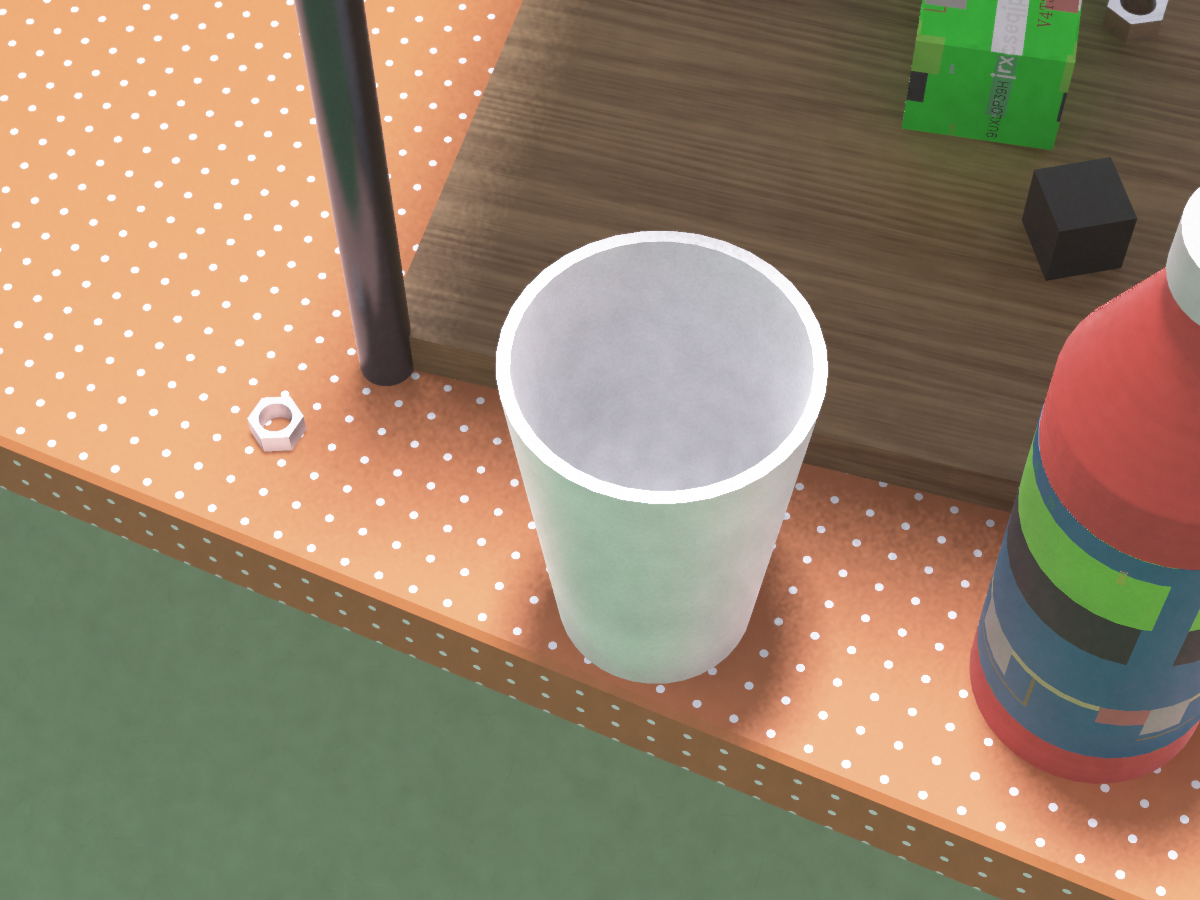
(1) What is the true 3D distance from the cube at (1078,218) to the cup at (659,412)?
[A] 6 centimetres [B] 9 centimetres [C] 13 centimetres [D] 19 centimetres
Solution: [C]
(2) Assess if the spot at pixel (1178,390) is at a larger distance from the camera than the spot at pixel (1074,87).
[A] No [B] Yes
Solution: [A]
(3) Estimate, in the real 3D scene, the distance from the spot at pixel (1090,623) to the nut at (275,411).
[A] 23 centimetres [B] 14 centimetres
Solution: [A]
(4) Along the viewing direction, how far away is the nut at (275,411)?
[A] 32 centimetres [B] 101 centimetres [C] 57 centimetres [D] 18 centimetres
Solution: [C]
